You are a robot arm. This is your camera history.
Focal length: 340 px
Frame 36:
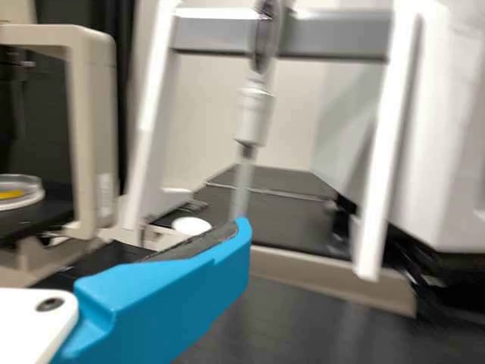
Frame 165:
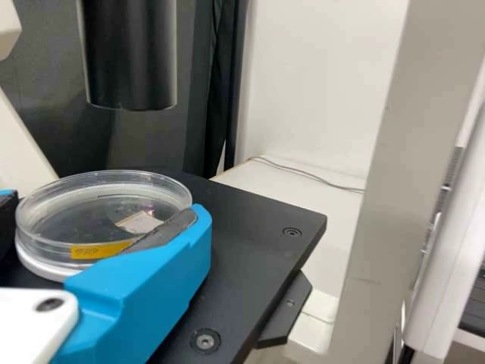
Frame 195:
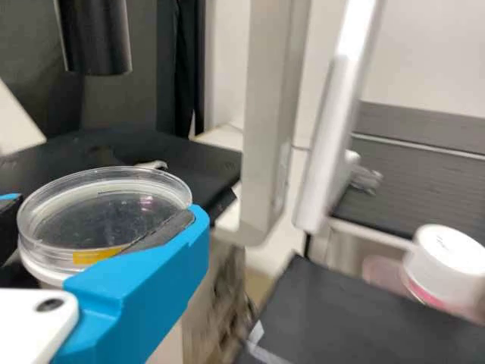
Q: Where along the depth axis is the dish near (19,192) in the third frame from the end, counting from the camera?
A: 43.0 centimetres
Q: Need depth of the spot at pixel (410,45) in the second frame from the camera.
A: 10.6 centimetres
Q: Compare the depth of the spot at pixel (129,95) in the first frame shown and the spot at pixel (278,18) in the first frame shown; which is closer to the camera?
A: The spot at pixel (278,18) in the first frame shown
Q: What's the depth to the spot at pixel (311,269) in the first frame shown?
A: 38.2 centimetres
